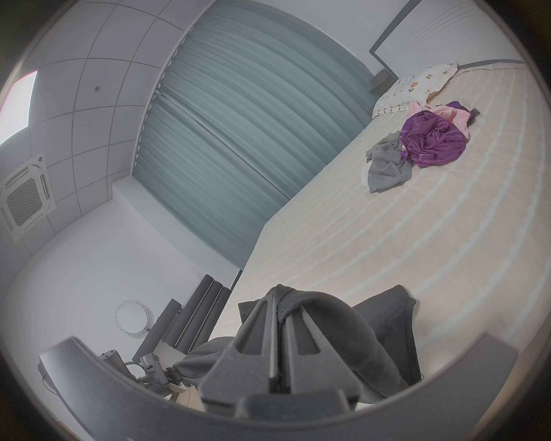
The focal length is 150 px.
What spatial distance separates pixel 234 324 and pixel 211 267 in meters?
2.015

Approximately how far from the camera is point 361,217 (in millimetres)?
422

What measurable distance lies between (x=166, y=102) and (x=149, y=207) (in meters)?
1.700

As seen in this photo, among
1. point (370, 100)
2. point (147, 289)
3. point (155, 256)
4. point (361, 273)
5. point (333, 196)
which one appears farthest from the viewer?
point (155, 256)

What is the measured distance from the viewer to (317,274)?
1.355ft

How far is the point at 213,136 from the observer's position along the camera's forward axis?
5.205 ft

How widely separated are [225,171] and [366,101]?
1811 mm

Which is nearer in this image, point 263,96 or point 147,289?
point 263,96

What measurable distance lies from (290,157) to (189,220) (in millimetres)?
1935

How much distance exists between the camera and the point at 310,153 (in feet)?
4.956

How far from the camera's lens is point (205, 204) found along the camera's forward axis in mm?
2118

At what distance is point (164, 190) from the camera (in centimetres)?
214.6

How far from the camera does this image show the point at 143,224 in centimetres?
197.8

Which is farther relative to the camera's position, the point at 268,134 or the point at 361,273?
the point at 268,134

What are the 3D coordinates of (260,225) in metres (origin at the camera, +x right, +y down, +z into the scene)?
(-0.206, 0.065, 2.111)

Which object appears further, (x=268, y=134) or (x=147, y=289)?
(x=147, y=289)

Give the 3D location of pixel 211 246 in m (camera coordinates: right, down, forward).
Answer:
(-1.157, 0.463, 2.565)

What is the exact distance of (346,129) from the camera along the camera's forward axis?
1303mm

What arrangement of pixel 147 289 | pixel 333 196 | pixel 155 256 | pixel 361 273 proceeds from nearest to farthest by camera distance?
pixel 361 273, pixel 333 196, pixel 147 289, pixel 155 256

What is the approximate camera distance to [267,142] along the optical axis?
5.036 feet

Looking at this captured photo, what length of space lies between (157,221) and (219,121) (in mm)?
1874

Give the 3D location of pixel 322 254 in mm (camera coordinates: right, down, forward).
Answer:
(155, 110, 462)

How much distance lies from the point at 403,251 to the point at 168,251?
9.285ft
